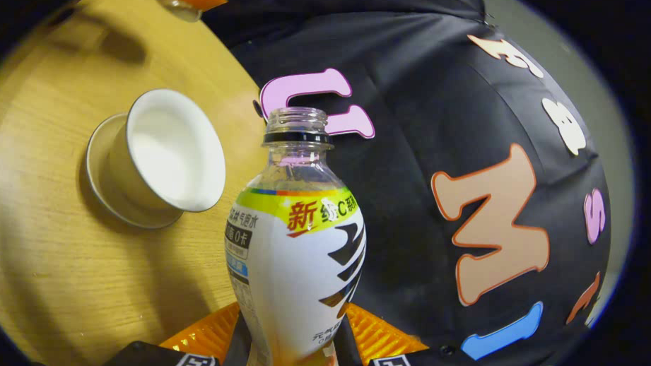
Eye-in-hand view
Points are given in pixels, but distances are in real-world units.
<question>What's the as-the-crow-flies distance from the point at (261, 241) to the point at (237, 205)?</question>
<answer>~2.1 centimeters</answer>
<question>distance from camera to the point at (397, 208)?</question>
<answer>~65.0 centimeters</answer>
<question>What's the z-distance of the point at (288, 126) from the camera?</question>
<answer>~9.1 centimeters</answer>
